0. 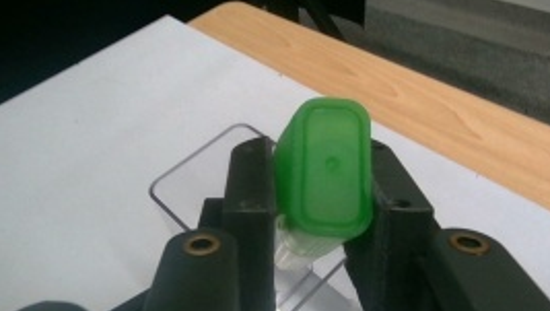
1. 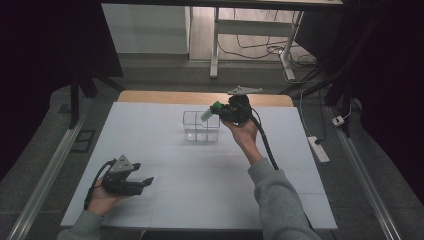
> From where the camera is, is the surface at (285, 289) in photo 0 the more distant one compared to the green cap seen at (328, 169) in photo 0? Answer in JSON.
{"result": true}
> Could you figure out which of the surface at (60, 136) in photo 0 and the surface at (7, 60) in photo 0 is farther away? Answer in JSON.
{"result": "surface at (7, 60) in photo 0"}
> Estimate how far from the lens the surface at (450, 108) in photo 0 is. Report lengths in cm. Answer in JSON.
{"result_cm": 40.0}
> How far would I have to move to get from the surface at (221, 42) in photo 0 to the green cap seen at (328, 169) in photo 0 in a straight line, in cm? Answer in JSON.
{"result_cm": 46.5}
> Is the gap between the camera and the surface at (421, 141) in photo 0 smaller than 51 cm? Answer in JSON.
{"result": true}
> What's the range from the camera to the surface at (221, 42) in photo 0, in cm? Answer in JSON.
{"result_cm": 52.5}
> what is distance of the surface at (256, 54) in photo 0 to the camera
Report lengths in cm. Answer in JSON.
{"result_cm": 49.8}
